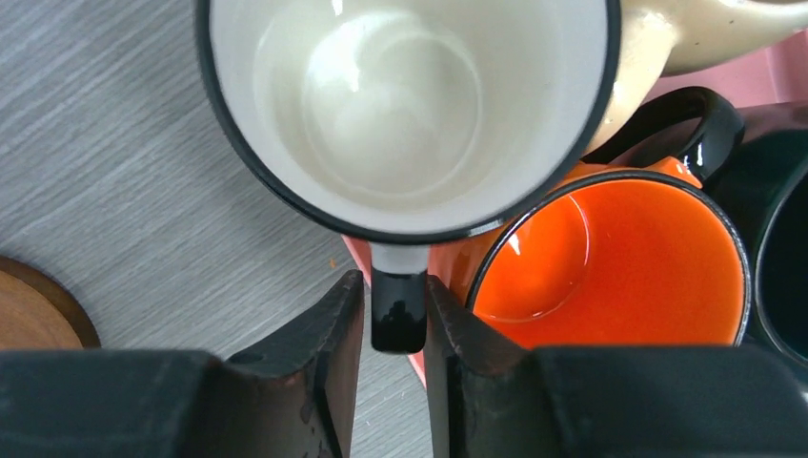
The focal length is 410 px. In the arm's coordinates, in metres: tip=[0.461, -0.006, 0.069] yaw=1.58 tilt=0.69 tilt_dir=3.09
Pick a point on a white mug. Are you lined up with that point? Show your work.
White mug: at (408, 110)
Spot straight below the gripper: (390, 284)
Gap right in the image ≈ 0.006 m
Gap up in the image ≈ 0.061 m
Image right, in the arm's axes = (cos(yaw), sin(yaw)) = (cos(1.58), sin(1.58)) = (-0.009, 1.000)
Image up, in the arm's axes = (-sin(yaw), cos(yaw)) = (-1.000, -0.009)
Move = gap right × image right + gap up × image up = 0.006 × (-0.009, 1.000) + 0.061 × (-1.000, -0.009) = (-0.061, 0.005) m
Target = tip + move = (0.461, -0.006) + (-0.061, 0.005) = (0.400, -0.001) m
Distance to move = √((-0.061)² + 0.005²) = 0.061 m
Lined up (within 0.02 m)? 0.061 ≥ 0.02, so no
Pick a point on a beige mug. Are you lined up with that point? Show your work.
Beige mug: at (685, 35)
Spot straight below the gripper: (390, 284)
Gap right in the image ≈ 0.080 m
Gap up in the image ≈ 0.078 m
Image right, in the arm's axes = (cos(yaw), sin(yaw)) = (cos(1.58), sin(1.58)) = (-0.009, 1.000)
Image up, in the arm's axes = (-sin(yaw), cos(yaw)) = (-1.000, -0.009)
Move = gap right × image right + gap up × image up = 0.080 × (-0.009, 1.000) + 0.078 × (-1.000, -0.009) = (-0.079, 0.079) m
Target = tip + move = (0.461, -0.006) + (-0.079, 0.079) = (0.382, 0.073) m
Distance to move = √((-0.079)² + 0.079²) = 0.112 m
Lined up (within 0.02 m)? 0.112 ≥ 0.02, so no
